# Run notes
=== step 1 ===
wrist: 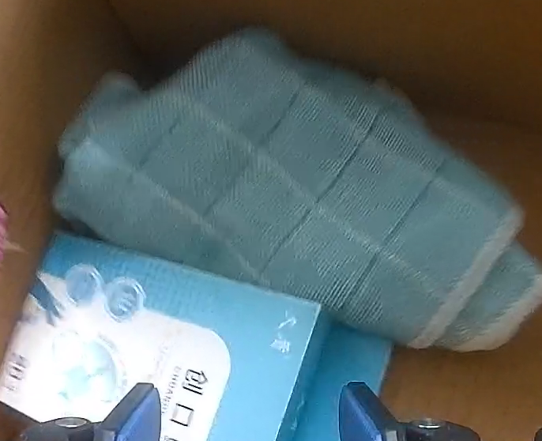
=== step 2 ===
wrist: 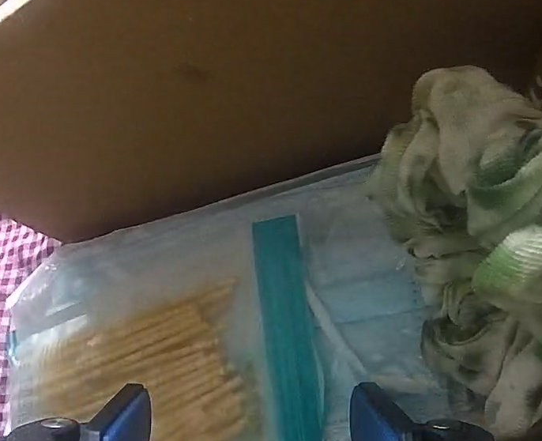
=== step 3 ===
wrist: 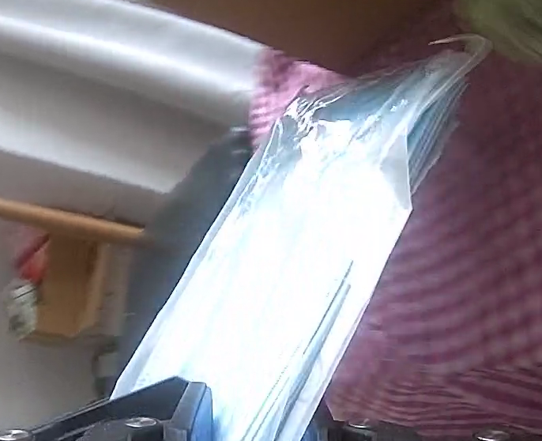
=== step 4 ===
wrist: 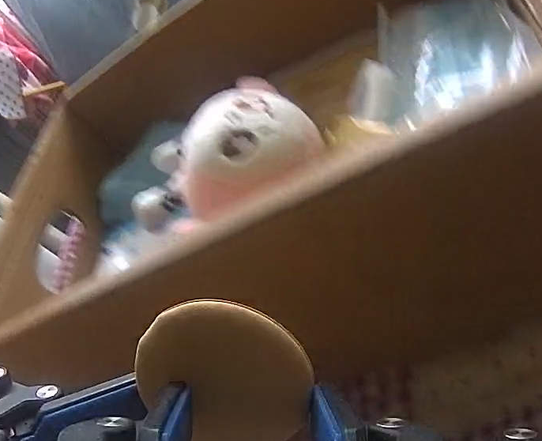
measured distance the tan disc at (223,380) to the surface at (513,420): 13.9 centimetres
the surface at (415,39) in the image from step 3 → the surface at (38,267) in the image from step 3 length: 125.6 centimetres
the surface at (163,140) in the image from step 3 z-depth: 125.1 centimetres
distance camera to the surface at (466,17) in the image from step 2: 14.5 centimetres
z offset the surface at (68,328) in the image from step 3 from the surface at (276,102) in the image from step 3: 95.6 centimetres
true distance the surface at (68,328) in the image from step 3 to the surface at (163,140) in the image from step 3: 48.5 centimetres
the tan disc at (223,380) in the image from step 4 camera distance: 14.0 centimetres
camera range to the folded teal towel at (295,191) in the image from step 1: 19.2 centimetres
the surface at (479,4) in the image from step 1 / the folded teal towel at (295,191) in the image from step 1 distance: 8.6 centimetres
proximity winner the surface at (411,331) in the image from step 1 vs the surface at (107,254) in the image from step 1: the surface at (411,331) in the image from step 1
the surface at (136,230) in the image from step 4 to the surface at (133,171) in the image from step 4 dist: 5.2 centimetres
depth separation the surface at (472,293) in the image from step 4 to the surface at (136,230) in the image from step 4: 22.4 centimetres
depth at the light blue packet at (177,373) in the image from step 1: 17.7 centimetres
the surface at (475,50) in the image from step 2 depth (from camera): 15.6 centimetres
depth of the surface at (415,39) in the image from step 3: 24.6 centimetres
